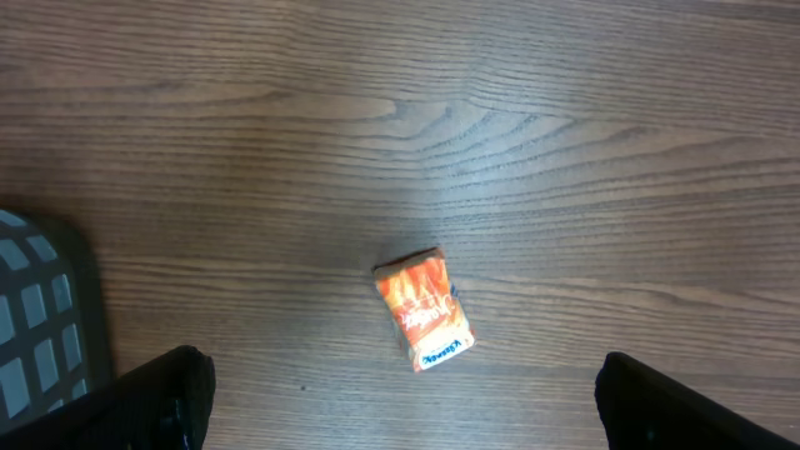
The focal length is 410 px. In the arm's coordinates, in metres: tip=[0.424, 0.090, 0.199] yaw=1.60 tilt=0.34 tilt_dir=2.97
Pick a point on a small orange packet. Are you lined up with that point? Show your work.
Small orange packet: pixel (418, 291)
Going straight down, the gripper lands at: (381, 238)
Error right in the image: about 0.024 m
Error up in the image: about -0.032 m
Image right, in the arm's axes = (cos(yaw), sin(yaw)) = (cos(1.60), sin(1.60)) = (-0.029, 1.000)
Image up, in the arm's axes = (-sin(yaw), cos(yaw)) = (-1.000, -0.029)
Move = error right * image right + error up * image up = 0.024 * (-0.029, 1.000) + (-0.032) * (-1.000, -0.029) = (0.031, 0.025) m
New position = tip + move = (0.424, 0.090) + (0.031, 0.025) = (0.455, 0.115) m
Distance to move = sqrt(0.031^2 + 0.025^2) = 0.040 m
Lined up (within 0.02 m)? 0.040 >= 0.02, so no
